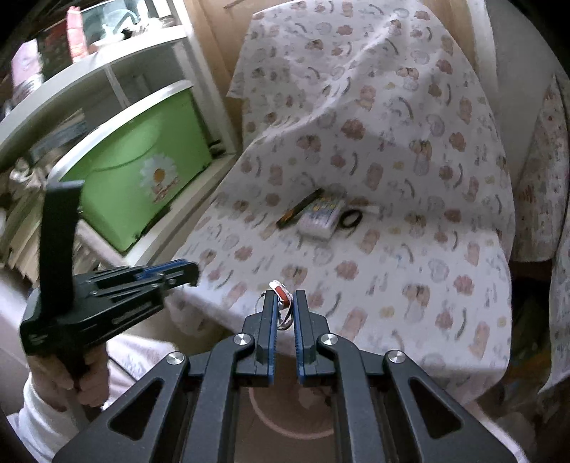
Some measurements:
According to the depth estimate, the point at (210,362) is 6.3 centimetres from the camera.
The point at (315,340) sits 7.8 centimetres from the camera.
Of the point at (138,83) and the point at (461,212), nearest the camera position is the point at (461,212).
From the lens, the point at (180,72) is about 46.6 centimetres away.
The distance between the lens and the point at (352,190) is 33.9 centimetres.
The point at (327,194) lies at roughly 35.8 centimetres from the camera.
